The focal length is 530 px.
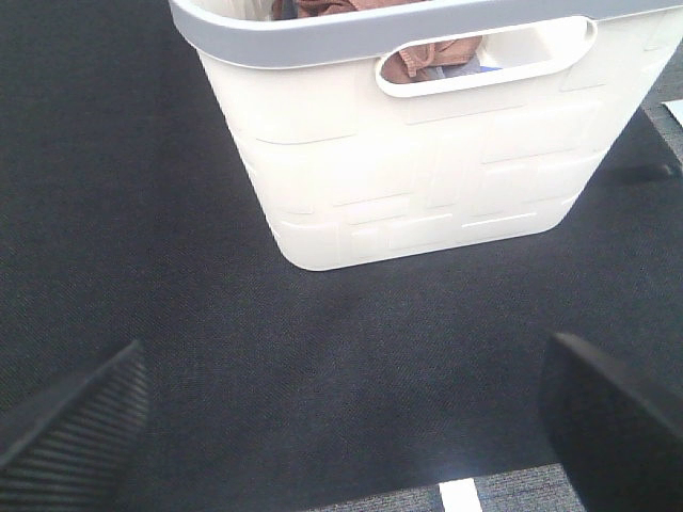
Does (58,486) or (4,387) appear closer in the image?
(58,486)

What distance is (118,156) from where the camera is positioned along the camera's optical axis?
0.458 m

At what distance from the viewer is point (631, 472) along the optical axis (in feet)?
0.267

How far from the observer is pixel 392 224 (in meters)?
0.347

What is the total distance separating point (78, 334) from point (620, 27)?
0.363m

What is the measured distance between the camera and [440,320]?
0.367m

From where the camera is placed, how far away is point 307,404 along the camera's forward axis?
337mm

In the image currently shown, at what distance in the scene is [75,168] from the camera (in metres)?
0.451

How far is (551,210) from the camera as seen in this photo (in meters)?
0.363

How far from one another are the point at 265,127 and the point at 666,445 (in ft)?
0.678

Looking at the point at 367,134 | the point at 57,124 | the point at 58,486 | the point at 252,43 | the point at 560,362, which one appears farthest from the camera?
the point at 57,124

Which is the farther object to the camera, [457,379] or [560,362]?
[457,379]

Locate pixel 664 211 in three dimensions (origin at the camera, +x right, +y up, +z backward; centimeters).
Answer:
(24.7, 2.0, -41.3)

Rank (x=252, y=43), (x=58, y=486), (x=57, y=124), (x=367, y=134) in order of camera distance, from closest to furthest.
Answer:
(x=58, y=486) → (x=252, y=43) → (x=367, y=134) → (x=57, y=124)

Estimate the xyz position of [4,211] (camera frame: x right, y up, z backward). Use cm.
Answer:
(-26.6, 2.1, -42.6)

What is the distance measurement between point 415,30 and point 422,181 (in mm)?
114

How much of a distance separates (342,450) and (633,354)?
0.197 meters

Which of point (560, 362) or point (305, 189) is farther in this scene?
point (305, 189)

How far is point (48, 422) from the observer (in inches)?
2.95

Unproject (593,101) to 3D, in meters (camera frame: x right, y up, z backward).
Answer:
(0.125, 0.067, -0.267)

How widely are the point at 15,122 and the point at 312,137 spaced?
0.362m

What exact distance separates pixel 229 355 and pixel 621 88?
0.276 metres

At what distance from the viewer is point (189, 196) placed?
432 mm
